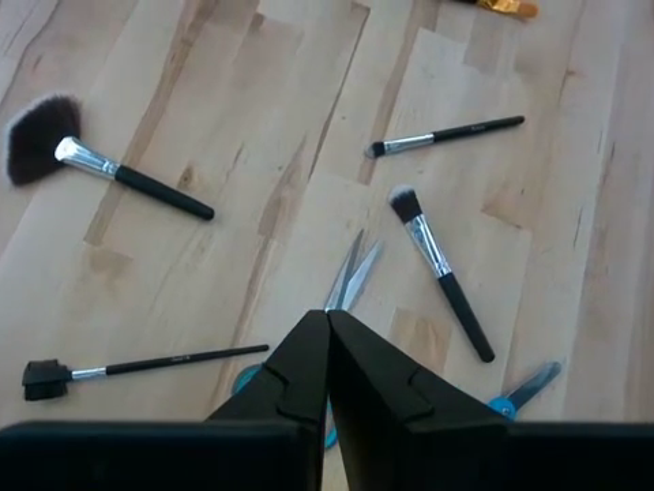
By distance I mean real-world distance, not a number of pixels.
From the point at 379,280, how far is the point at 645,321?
20.7 centimetres

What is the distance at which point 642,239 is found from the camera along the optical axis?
1.212 ft

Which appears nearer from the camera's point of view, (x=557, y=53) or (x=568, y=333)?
(x=568, y=333)

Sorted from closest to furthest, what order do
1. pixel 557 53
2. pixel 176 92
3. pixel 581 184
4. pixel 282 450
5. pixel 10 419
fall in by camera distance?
1. pixel 282 450
2. pixel 10 419
3. pixel 176 92
4. pixel 581 184
5. pixel 557 53

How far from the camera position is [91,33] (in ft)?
1.05

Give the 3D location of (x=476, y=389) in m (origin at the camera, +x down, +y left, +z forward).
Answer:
(0.099, -0.102, 0.312)

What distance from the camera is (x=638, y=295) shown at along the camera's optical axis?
0.36 metres

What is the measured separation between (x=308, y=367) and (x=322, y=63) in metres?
0.33

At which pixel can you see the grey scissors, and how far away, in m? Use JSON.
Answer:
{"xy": [352, 273], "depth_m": 0.315}

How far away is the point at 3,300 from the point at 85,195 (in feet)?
0.28

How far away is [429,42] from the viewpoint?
1.243 feet

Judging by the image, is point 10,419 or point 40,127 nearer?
point 10,419

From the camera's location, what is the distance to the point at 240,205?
0.31 metres

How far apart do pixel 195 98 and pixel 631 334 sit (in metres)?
0.37

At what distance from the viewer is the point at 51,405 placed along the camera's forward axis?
0.26 m

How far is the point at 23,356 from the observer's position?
0.26 meters

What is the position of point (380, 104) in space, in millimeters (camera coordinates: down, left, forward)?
(-111, -42, 355)

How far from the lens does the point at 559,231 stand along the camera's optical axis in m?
0.36
